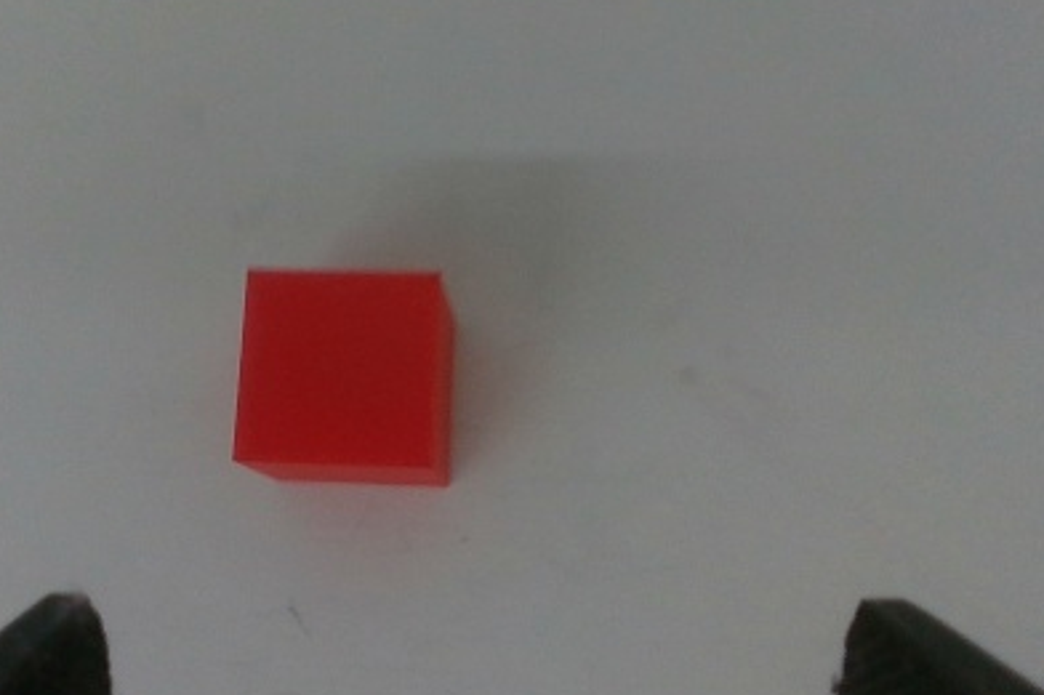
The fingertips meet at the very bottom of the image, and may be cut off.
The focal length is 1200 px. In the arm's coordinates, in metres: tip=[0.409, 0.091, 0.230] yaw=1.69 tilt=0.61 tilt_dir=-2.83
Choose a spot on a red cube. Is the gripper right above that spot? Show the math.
Red cube: at (344, 331)
Spot straight below the gripper: (536, 662)
Offset right in the picture ≈ -0.043 m
Offset up in the picture ≈ 0.078 m
Picture right, in the arm's axes = (cos(yaw), sin(yaw)) = (cos(1.69), sin(1.69)) = (-0.119, 0.993)
Picture up, in the arm's axes = (-sin(yaw), cos(yaw)) = (-0.993, -0.119)
Move = offset right * picture right + offset up * picture up = -0.043 * (-0.119, 0.993) + 0.078 * (-0.993, -0.119) = (-0.072, -0.052) m
New position = tip + move = (0.409, 0.091) + (-0.072, -0.052) = (0.337, 0.039) m
Distance to move = sqrt((-0.072)^2 + (-0.052)^2) = 0.089 m
Lined up (within 0.02 m)? 0.089 >= 0.02, so no
